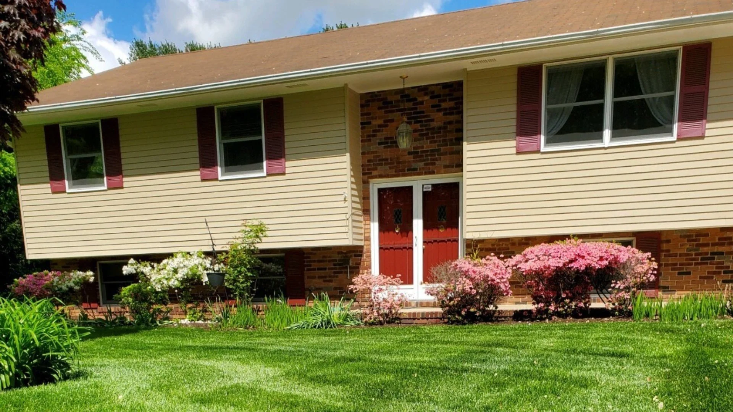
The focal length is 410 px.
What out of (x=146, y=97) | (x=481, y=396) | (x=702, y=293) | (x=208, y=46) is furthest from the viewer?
(x=208, y=46)

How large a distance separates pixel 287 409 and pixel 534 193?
16.0 ft

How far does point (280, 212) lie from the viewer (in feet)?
23.1

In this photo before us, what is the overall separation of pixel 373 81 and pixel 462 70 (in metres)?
1.47

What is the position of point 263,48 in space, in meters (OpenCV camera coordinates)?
(-2.32, -3.55, 9.16)

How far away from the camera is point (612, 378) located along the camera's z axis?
3031 millimetres

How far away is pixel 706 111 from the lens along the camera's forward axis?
5.52 metres

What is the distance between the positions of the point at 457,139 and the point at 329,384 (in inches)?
192

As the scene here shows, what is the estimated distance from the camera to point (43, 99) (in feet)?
25.8

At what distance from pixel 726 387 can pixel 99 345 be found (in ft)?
20.8

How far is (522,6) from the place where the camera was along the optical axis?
7879 millimetres

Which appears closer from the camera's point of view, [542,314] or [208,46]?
[542,314]

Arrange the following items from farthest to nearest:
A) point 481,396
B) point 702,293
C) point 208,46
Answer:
point 208,46
point 702,293
point 481,396

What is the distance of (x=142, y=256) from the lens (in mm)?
8117

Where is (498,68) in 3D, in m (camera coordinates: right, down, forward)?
(2.01, -2.11, 6.23)

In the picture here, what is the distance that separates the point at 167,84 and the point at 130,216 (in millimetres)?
2548

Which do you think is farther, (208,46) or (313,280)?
(208,46)

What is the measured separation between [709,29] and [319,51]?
583cm

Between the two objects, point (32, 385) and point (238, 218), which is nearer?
point (32, 385)

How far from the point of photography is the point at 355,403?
2.85 m

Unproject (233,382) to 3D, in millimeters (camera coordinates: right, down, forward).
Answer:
(-1102, 1470, 3381)

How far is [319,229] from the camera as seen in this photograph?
272 inches

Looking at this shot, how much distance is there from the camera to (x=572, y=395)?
278 centimetres
